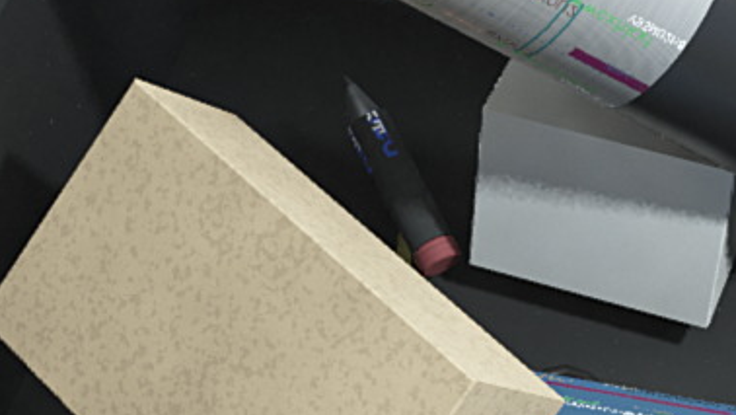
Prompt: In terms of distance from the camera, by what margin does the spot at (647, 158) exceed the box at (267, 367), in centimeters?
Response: around 12.1 cm

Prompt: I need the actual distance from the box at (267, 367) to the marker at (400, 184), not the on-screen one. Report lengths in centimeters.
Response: around 21.4 cm

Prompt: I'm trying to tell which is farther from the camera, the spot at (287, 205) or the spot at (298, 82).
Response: the spot at (298, 82)

